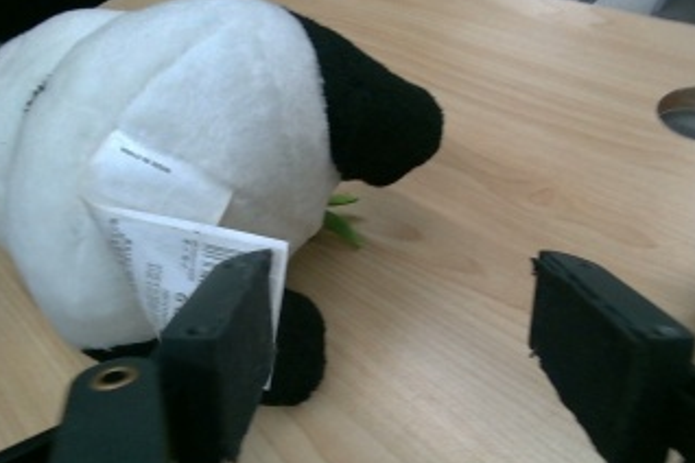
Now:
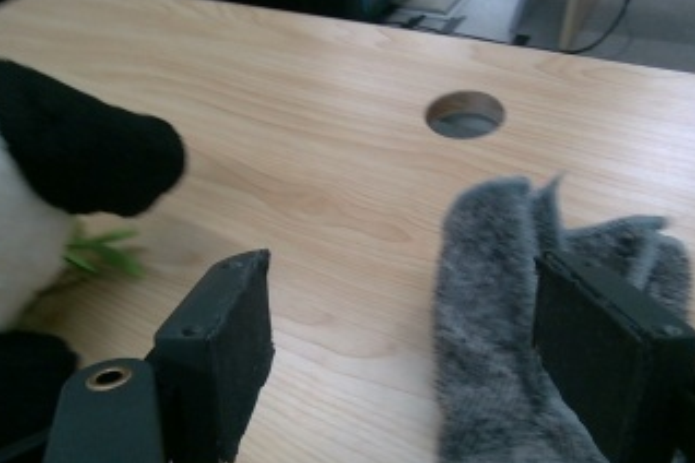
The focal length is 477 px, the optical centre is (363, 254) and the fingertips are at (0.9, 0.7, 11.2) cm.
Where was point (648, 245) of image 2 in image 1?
out of view
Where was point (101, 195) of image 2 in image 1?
[376, 163]
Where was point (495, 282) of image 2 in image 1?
out of view
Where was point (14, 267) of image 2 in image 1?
[304, 227]
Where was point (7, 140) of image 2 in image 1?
[328, 103]
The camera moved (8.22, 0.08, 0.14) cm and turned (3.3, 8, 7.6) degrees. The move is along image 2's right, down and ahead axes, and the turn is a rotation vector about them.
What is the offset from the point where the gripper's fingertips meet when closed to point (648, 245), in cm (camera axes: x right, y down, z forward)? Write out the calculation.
Match in image 1: out of view, so can't triangulate
Estimated depth ≈ 19.9 cm
Right of the camera = (x - centre x) × depth / focal length = (648 - 363) × 19.9 / 477 = 11.9 cm
Down from the camera = (y - centre y) × depth / focal length = (245 - 254) × 19.9 / 477 = -0.4 cm
Offset = (right, down, depth) - fingertips = (11.9, -0.4, 19.9) - (0.9, 0.7, 11.2) = (11.0, -1.1, 8.7) cm
Would closing now pinch that exact spot? no
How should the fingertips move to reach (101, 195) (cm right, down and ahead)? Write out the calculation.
Match in image 1: (376, 163)
Lens distortion: small
Without the rotation = (376, 163) rotated by (-3.3, -8, -7.6) degrees = (299, 194)
Disparity in x = 299 - 101 = 198 px
Pixels from centre = 299 - 363 = -64 px
Depth = (focal length × move right - pixels from centre × move ahead) / disparity = (477 × 8.22 - (-64) × 0.14) / 198 = (3920.94 - (-8.96)) / 198 = 3929.9 / 198 = 19.8 cm
Right of the camera = (x - centre x) × depth / focal length = (101 - 363) × 19.8 / 477 = -10.9 cm
Down from the camera = (y - centre y) × depth / focal length = (195 - 254) × 19.8 / 477 = -2.4 cm
Offset = (right, down, depth) - fingertips = (-10.9, -2.4, 19.8) - (0.9, 0.7, 11.2) = (-11.8, -3.1, 8.6) cm
Would closing now pinch that exact spot? no
